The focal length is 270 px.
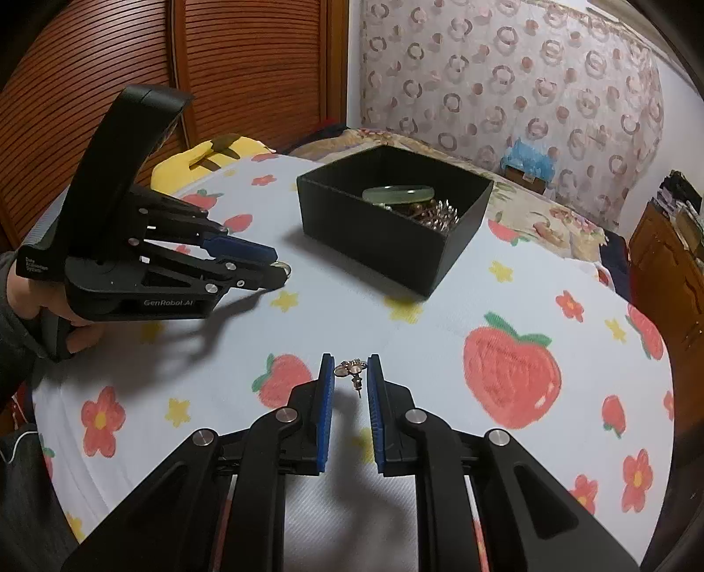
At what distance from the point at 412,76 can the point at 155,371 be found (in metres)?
2.233

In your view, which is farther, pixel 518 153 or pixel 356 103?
pixel 356 103

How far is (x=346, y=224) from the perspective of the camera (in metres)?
0.197

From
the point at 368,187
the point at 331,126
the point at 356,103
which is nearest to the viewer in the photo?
the point at 368,187

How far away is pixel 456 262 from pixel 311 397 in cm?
17.6

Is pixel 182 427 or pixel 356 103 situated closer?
pixel 182 427

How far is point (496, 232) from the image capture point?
251mm

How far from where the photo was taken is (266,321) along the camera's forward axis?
0.579ft

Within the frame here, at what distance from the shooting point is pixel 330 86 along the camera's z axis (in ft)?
3.376

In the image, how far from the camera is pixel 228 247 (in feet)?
0.586

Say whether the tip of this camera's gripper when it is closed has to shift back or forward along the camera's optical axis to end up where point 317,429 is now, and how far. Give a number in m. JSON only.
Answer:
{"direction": "back", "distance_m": 0.054}

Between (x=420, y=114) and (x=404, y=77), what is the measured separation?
33.4cm

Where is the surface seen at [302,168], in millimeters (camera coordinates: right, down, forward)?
(-68, -183, 351)

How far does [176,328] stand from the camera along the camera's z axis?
0.558ft

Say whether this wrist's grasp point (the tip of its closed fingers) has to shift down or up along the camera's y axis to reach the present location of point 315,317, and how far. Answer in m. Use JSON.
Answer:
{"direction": "up", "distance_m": 0.023}

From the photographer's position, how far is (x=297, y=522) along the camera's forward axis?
0.096 meters

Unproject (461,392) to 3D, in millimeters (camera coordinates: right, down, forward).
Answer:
(65, 56, 143)

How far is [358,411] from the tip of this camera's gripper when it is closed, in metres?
0.027

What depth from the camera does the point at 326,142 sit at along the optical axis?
3.445ft

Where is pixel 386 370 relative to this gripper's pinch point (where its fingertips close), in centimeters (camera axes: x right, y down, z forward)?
(2.0, 0.6, 2.5)

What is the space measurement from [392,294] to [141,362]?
0.632 ft

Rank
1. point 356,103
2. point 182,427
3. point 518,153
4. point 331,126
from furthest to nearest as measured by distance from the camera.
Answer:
1. point 356,103
2. point 518,153
3. point 331,126
4. point 182,427

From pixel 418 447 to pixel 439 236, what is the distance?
0.118 meters

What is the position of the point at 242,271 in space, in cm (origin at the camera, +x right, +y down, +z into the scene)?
(-6.9, -1.6, 16.3)

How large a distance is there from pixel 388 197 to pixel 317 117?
1194 mm

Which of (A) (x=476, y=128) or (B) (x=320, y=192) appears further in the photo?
(A) (x=476, y=128)

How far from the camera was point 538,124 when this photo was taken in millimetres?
1219
